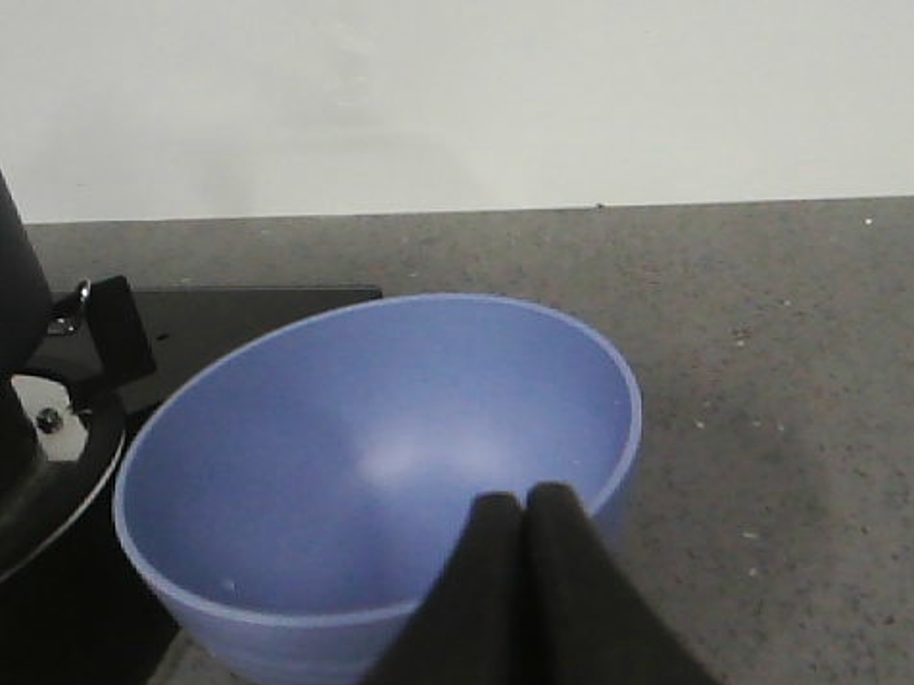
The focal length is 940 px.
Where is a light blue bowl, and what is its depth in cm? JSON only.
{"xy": [294, 496], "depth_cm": 31.9}
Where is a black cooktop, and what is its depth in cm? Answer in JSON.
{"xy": [25, 682], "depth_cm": 29.3}
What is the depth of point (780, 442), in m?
0.35
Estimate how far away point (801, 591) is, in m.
0.29
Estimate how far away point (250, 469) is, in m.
0.31
